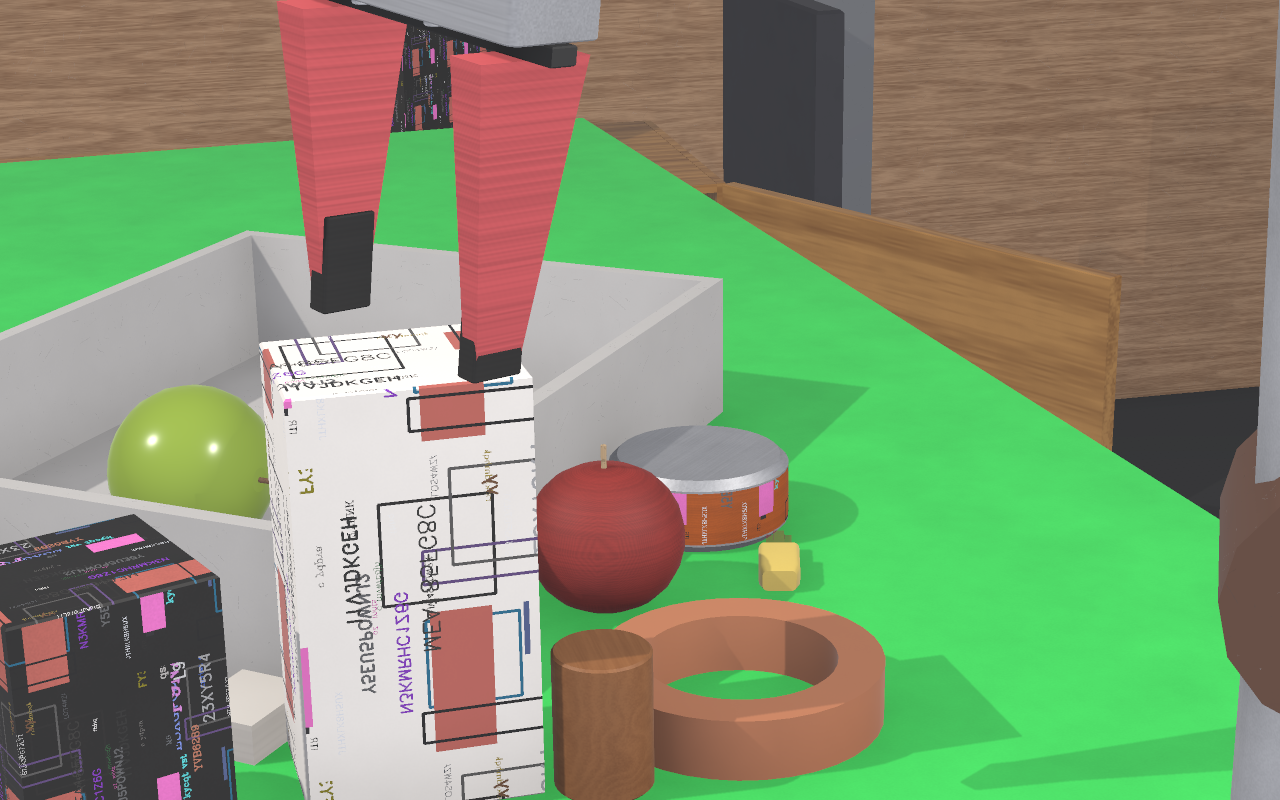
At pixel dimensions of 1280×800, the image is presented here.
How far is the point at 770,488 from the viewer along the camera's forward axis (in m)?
1.03

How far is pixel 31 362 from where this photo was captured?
44.32 inches

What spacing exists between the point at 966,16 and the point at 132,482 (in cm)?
298.0

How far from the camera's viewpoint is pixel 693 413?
1175 mm

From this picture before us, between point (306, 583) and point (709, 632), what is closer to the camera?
point (306, 583)

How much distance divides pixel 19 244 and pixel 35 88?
198.7 cm

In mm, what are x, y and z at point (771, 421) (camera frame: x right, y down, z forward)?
(71, 12, 1199)

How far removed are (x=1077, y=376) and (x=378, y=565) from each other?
1.05m

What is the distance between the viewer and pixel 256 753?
2.736 feet

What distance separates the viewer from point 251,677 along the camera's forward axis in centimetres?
86.8

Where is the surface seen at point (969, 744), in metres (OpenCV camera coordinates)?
(0.124, 0.130, 0.842)

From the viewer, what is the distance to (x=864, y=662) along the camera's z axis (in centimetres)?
85.6

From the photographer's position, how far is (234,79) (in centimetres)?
353.7

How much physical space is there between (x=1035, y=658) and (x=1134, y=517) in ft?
0.56

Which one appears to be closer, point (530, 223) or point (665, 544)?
point (530, 223)

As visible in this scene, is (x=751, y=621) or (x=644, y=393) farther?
(x=644, y=393)

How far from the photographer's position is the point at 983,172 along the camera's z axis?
12.710 feet
